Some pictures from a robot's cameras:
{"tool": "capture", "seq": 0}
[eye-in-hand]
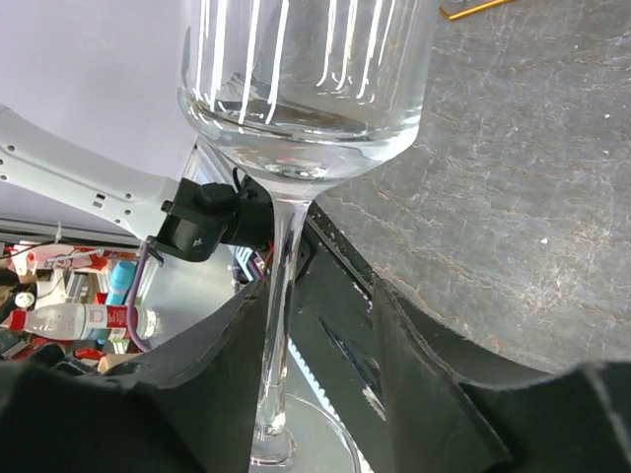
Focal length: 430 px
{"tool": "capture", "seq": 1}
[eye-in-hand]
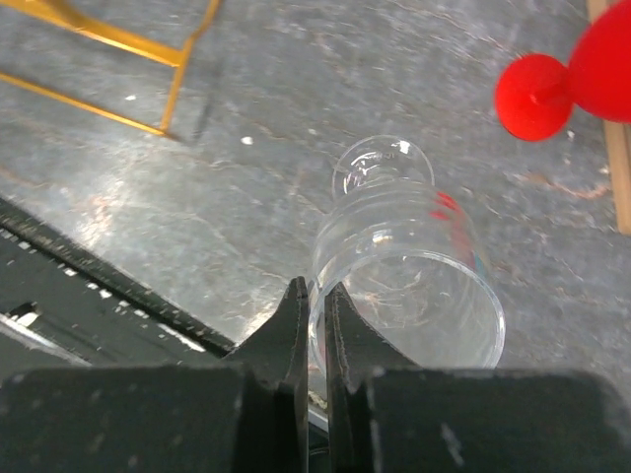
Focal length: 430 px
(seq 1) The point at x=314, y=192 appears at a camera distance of thirty-six centimetres.
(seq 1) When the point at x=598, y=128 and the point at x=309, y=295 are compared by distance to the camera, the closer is the point at x=309, y=295.
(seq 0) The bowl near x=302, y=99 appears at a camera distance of ten centimetres.
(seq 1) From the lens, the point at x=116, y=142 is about thirty-five centimetres away.
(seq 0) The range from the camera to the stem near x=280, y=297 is thirteen centimetres.
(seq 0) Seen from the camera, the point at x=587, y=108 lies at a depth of thirty centimetres.
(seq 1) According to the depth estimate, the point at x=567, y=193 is thirty-eight centimetres from the camera.
